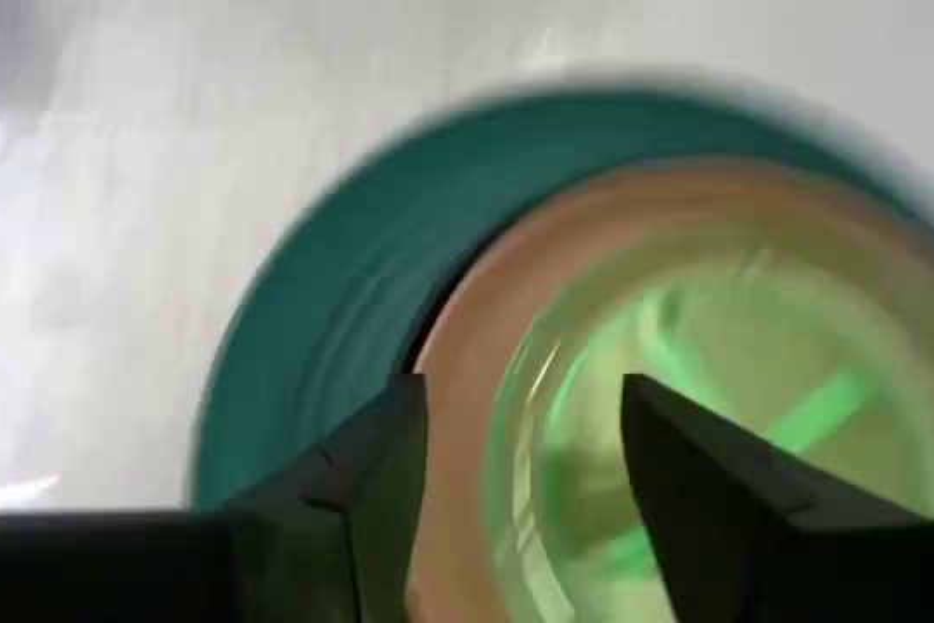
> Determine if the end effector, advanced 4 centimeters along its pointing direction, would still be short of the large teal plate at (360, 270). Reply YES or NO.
YES.
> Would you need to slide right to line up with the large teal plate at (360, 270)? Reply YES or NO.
NO.
